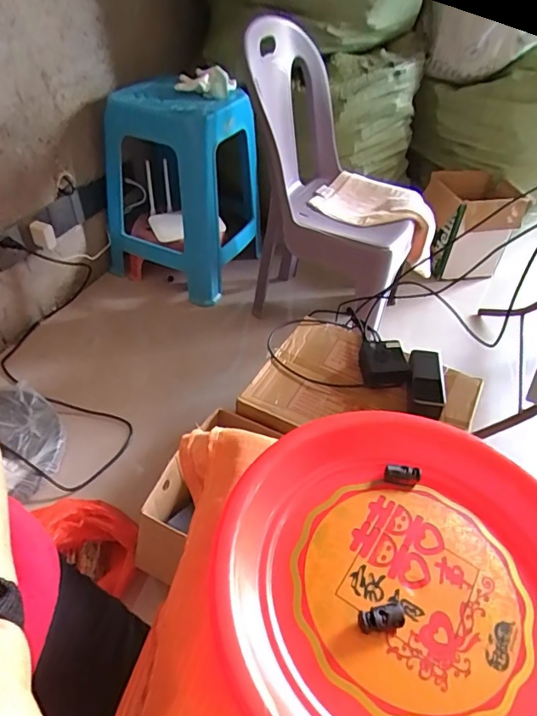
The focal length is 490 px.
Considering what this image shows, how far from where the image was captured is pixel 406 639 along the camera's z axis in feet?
0.98

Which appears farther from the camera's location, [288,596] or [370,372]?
[370,372]

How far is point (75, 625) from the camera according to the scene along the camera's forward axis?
36.3 cm

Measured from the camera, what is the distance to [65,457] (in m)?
0.96

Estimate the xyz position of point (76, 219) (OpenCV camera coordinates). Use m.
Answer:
(-0.498, -0.359, 1.276)

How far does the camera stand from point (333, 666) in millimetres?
288

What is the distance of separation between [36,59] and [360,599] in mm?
1159

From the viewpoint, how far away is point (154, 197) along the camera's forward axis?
1366 mm

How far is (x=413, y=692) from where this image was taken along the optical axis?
0.28 m

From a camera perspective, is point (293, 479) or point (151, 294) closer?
point (293, 479)

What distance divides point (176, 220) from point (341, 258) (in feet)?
1.57

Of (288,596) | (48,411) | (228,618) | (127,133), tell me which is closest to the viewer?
(228,618)

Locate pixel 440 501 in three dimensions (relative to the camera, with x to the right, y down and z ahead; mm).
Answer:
(132, 110, 377)

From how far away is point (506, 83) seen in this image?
156.2 cm

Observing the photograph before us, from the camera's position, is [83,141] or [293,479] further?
[83,141]

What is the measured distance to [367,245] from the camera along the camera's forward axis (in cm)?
102.9

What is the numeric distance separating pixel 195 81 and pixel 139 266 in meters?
0.49

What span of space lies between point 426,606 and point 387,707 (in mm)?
64

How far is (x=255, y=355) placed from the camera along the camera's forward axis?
123.8cm

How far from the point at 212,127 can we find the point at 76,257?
1.572ft

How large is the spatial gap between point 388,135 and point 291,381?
956 mm

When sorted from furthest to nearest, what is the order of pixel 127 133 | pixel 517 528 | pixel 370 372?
pixel 127 133 → pixel 370 372 → pixel 517 528

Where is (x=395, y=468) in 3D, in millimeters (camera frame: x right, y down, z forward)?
(100, 87, 387)
